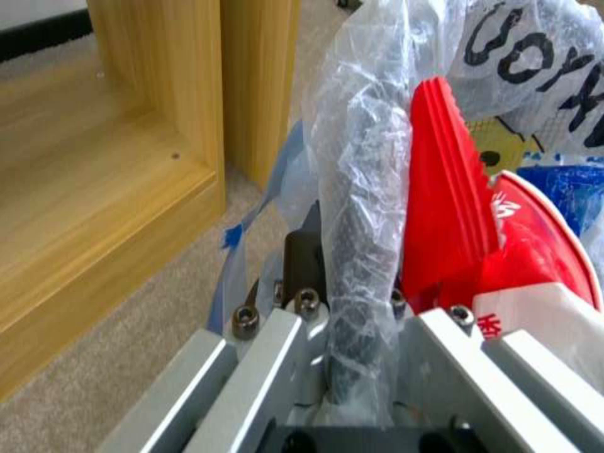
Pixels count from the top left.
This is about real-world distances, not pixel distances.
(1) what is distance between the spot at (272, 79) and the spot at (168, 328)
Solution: 13.9 inches.
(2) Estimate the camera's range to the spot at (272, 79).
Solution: 21.1 inches.
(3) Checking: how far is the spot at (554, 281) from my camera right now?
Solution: 4.6 inches.
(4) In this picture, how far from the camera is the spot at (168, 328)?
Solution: 19.1 inches.
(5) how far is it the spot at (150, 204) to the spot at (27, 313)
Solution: 7.1 inches.
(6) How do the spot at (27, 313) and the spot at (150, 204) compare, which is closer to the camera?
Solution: The spot at (27, 313).
